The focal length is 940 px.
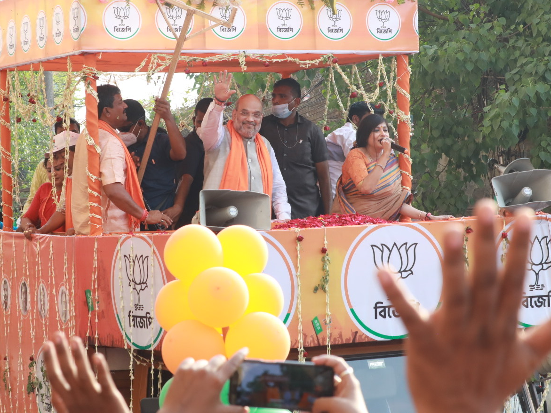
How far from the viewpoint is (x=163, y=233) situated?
5.82m

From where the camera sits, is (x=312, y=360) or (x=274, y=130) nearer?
(x=312, y=360)

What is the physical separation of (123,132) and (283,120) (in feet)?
4.70

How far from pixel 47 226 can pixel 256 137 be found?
184cm

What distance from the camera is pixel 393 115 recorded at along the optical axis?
830 cm

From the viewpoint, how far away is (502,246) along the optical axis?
6.36 meters

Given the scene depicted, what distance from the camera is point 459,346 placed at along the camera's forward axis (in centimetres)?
136

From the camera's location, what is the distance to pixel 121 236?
6.01 meters

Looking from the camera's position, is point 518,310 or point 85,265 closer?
point 518,310

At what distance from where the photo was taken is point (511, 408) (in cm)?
619

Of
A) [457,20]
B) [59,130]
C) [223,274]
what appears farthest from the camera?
[457,20]

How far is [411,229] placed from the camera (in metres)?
6.27

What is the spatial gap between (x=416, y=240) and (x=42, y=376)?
2.84 m

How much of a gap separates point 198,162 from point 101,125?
3.68ft

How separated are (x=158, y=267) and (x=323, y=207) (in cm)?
306

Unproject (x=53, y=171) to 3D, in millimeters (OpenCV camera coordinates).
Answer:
(-1868, -295, 7847)

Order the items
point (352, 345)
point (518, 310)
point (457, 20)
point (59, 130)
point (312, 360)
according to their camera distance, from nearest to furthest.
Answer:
point (518, 310), point (312, 360), point (352, 345), point (59, 130), point (457, 20)

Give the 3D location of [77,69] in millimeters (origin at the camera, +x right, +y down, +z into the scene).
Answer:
(-1918, -1331, 9043)

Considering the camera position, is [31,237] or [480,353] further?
[31,237]

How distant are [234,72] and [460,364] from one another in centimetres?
893

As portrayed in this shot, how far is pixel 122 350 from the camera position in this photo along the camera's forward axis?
6201mm

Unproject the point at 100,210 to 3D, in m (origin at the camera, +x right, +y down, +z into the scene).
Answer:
(-1.28, 0.03, 6.85)

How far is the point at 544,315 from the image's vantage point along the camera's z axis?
259 inches
